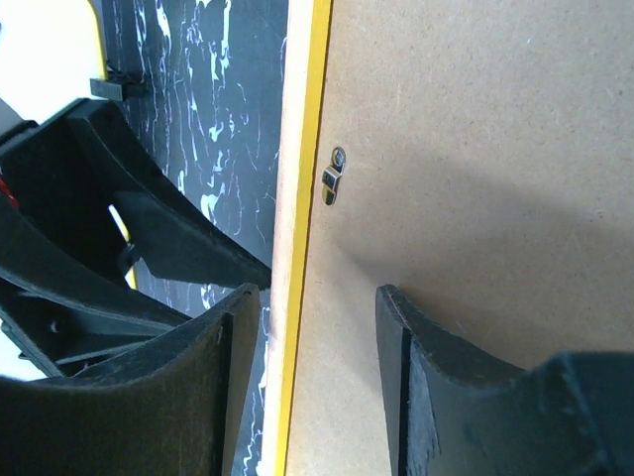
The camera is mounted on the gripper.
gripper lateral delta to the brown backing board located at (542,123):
Right: 5.7 cm.
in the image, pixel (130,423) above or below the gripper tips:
Below.
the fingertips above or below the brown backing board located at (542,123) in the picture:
Below.
